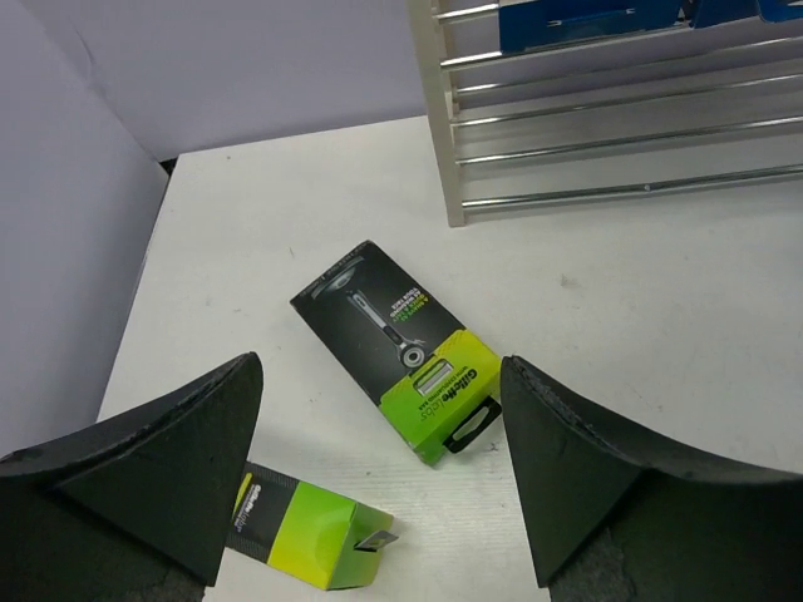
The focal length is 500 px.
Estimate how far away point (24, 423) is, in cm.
46.9
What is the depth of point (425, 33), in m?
0.333
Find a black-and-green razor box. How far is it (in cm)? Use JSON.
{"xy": [308, 532], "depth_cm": 31.0}
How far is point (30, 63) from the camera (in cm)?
50.3
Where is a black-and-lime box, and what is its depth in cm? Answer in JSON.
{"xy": [422, 366], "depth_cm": 39.6}
